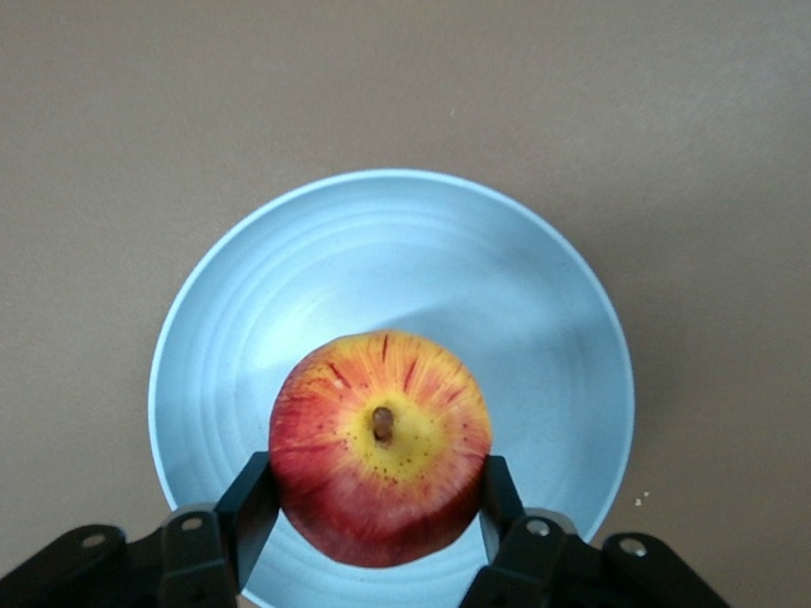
Can you confirm whether the apple is narrower than 3 cm? Answer yes or no.
=> No
If the gripper picked up the apple, would it bring it closer to the camera or farther from the camera to place it at the light blue plate @ <435, 256>?
=> Farther
To reach the light blue plate @ <435, 256>, which vertical direction in the picture must the apple travel?
=> Up
